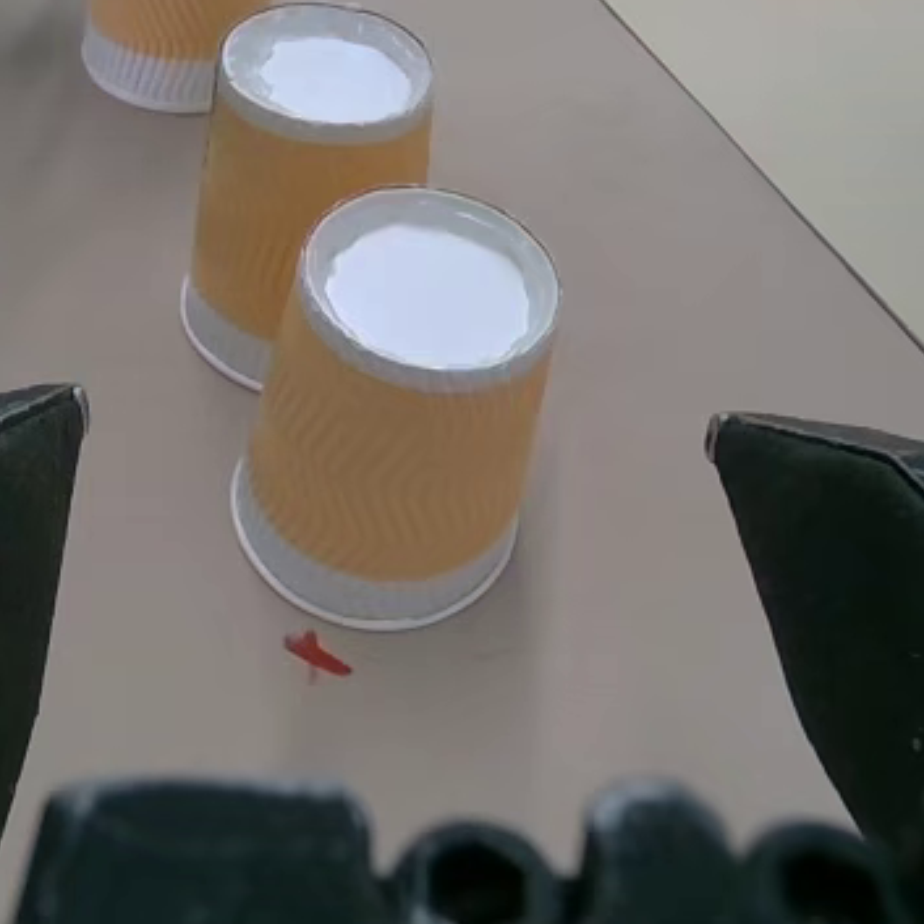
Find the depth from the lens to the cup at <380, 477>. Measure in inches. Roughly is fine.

~8 inches.

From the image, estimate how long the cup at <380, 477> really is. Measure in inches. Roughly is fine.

~4 inches.

